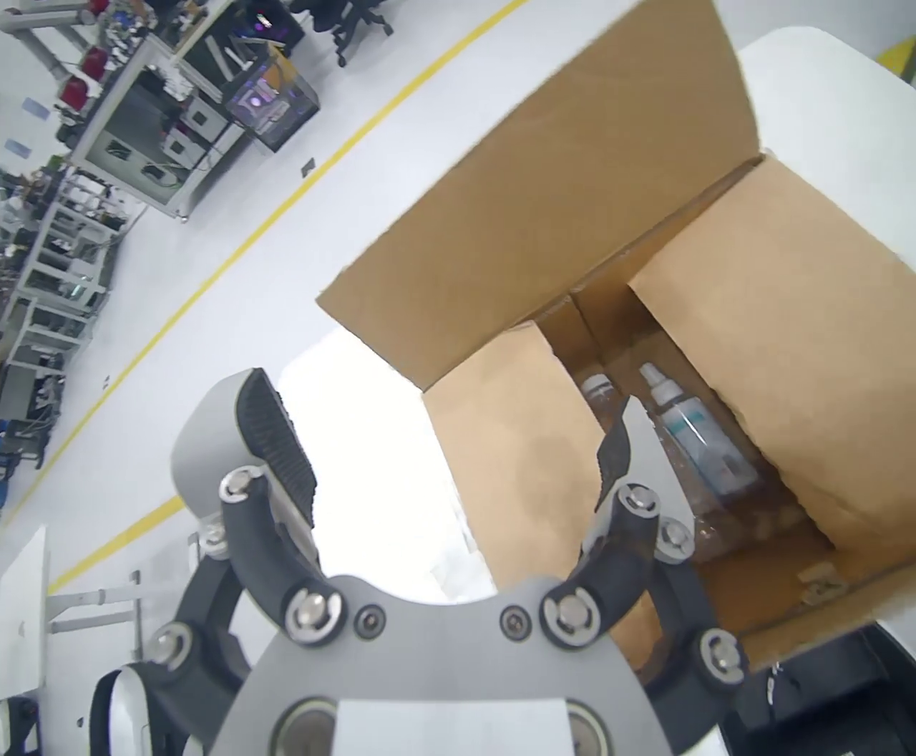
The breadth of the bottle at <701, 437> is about 3.9 centimetres.
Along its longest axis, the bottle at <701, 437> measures 14.5 centimetres.
